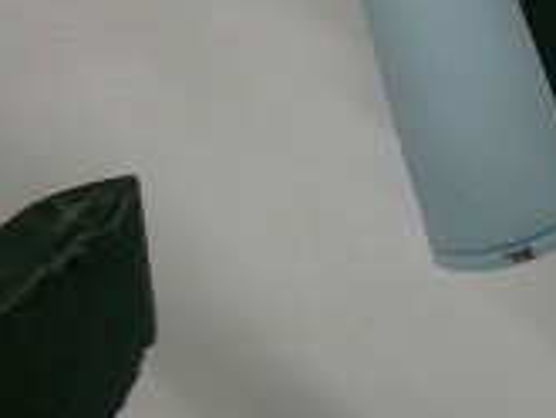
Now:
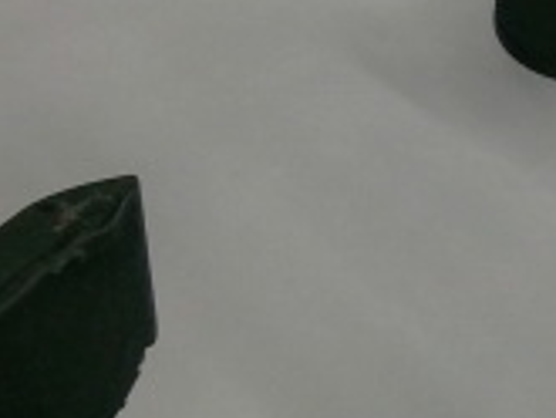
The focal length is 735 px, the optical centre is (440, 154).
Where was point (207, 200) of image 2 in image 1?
[208, 236]
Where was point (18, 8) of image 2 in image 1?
[19, 46]
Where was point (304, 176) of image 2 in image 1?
[304, 212]
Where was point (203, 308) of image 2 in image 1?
[206, 343]
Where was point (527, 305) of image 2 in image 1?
[523, 338]
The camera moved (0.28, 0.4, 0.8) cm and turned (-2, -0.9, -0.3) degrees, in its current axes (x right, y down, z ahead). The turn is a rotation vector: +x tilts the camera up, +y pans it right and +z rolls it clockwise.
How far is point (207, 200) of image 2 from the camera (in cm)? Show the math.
Same point in image 1: (208, 236)
Lens distortion: small
Corrected for the turn = (208, 236) rotated by (2, 0.9, 0.3) degrees = (221, 209)
Shift in x = 221 − 207 = 14 px
Pixels from centre = 221 − 440 = -219 px
Depth = (focal length × move right − pixels from centre × move ahead) ÷ shift = (735 × 0.28 − (-219) × 0.8) ÷ 14 = (205.8 − (-175.2)) ÷ 14 = 381 ÷ 14 = 27.2 cm
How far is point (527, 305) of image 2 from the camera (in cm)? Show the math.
Same point in image 1: (523, 338)
Lens distortion: small
Corrected for the turn = (523, 338) rotated by (2, 0.9, 0.3) degrees = (533, 312)
Shift in y = 312 − 305 = 7 px, too small to triangulate
Depth by eye ≈ 22.3 cm
